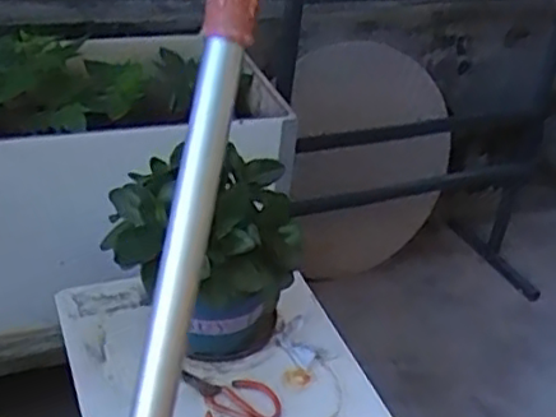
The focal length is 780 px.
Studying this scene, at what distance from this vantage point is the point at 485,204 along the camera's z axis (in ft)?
7.509

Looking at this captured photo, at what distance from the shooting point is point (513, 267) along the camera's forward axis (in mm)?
2168

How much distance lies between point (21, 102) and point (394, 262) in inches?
43.67

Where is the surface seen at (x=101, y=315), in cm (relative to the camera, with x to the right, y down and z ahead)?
(-27.9, 16.9, 122.9)

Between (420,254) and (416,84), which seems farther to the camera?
(420,254)

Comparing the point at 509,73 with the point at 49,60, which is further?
the point at 509,73

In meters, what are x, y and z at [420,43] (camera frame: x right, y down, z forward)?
(0.354, -0.410, 1.922)

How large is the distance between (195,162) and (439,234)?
192.9cm

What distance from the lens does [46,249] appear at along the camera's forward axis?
1.384 m

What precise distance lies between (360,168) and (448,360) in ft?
1.625

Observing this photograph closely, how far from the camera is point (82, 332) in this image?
3.931 ft

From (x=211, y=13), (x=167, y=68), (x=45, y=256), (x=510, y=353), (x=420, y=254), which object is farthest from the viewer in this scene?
(x=420, y=254)

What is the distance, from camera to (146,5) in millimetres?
1705

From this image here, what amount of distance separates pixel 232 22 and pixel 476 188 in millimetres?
2014

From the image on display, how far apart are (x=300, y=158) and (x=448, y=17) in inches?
24.43

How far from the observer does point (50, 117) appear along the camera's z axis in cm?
142.5

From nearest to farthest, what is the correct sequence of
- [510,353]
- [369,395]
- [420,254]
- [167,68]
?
[369,395], [167,68], [510,353], [420,254]

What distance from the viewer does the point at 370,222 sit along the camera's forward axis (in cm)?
193.8

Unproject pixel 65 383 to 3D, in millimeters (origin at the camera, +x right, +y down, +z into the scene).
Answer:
(-409, 336, 1504)

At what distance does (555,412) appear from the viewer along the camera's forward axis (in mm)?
1681

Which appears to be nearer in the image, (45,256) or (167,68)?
(45,256)

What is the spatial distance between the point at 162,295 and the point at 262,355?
797mm

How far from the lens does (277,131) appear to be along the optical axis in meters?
1.375
